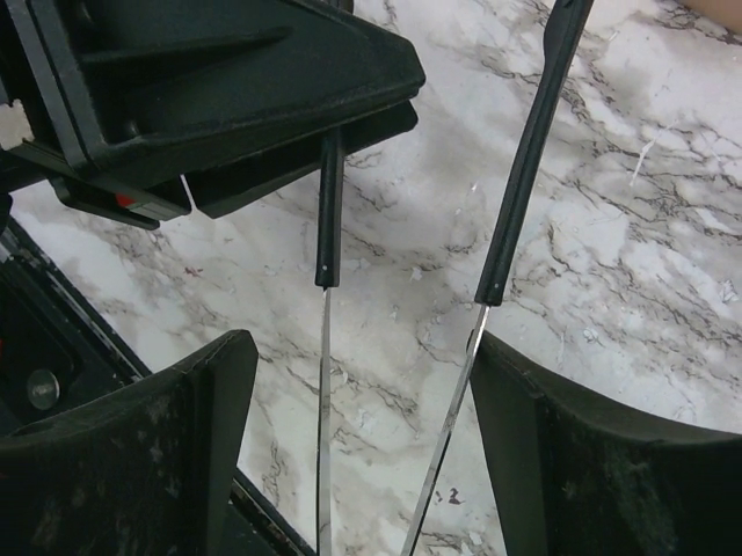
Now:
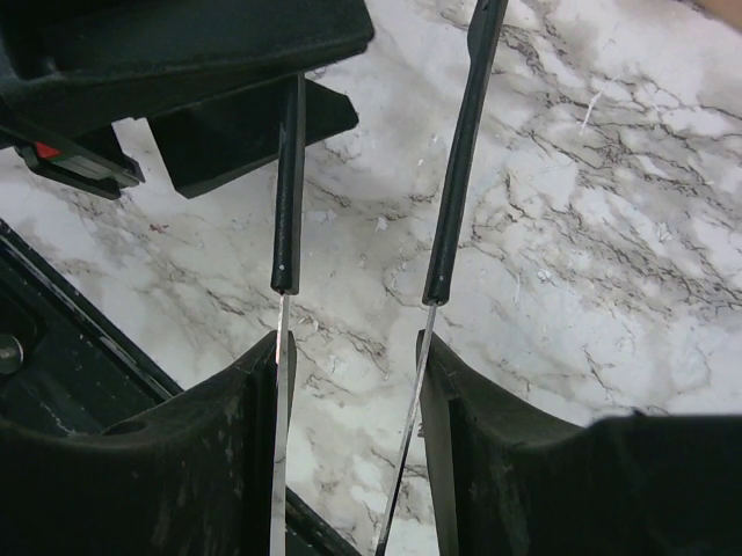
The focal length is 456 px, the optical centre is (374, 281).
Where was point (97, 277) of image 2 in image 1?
[133, 317]
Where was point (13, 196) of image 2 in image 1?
[61, 236]
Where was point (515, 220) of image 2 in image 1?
[558, 274]
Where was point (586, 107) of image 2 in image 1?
[637, 156]
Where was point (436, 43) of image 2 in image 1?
[476, 91]
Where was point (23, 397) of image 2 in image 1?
hidden
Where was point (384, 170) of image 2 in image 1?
[420, 219]
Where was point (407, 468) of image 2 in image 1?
[435, 535]
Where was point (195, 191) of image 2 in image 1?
moved
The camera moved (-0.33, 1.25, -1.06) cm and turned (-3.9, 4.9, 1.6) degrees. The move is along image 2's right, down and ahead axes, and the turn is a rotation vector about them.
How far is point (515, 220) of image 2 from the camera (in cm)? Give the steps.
Same point in image 1: (558, 274)
Lens distortion: small
With the camera's turn undone = (558, 274) rotated by (3.9, -4.9, -1.6) degrees = (514, 239)
Disparity in y = 239 − 220 = 19 px
Pixels from centre = 239 − 281 = -42 px
Depth = (focal length × move down − pixels from centre × move ahead) ÷ disparity = (456 × 1.25 − (-42) × (-1.06)) ÷ 19 = (570 − 44.52) ÷ 19 = 525.48 ÷ 19 = 27.7 cm
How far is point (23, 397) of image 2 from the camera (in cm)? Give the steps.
Same point in image 1: hidden, so can't triangulate
Depth by eye ≈ 33.4 cm
